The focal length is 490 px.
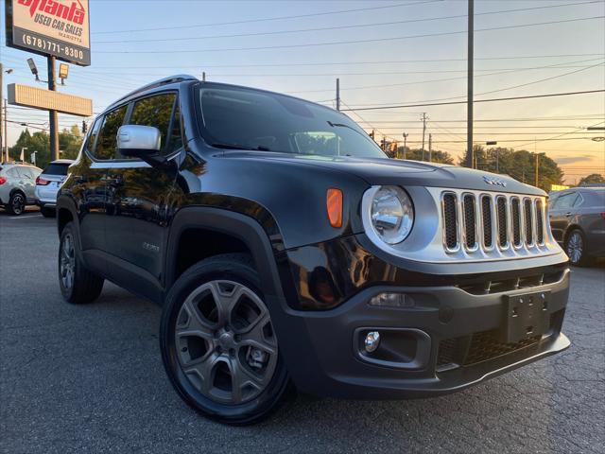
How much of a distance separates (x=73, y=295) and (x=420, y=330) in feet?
12.8

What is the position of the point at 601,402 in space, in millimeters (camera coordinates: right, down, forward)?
(1708, 1001, 2795)

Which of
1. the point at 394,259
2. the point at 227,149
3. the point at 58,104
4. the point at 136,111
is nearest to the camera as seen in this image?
the point at 394,259

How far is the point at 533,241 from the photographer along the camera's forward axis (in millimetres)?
2592

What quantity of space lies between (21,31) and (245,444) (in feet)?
86.0

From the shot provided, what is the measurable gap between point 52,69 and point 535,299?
90.7 feet

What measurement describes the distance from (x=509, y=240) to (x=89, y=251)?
3.36 meters

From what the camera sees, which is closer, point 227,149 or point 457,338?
point 457,338

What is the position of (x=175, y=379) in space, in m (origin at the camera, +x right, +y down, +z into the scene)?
(-0.67, 0.80, 2.57)

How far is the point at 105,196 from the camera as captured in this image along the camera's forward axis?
3.79 m

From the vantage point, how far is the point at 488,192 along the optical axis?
2.32 meters

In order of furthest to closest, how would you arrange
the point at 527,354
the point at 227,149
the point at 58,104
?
the point at 58,104 > the point at 227,149 > the point at 527,354

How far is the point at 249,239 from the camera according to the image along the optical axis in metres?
2.25

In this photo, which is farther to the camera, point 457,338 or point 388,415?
point 388,415

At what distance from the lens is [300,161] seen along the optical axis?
2.35 m

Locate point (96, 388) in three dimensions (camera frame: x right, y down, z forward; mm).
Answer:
(-1199, 940, 2855)

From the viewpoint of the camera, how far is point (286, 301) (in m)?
2.08

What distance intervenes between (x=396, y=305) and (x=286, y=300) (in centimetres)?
46

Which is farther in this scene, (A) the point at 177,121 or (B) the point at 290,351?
(A) the point at 177,121

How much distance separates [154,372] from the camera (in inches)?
123

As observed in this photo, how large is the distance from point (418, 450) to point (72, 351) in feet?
8.23

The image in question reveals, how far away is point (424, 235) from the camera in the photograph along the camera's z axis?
6.66 ft

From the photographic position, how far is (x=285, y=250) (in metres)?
2.09
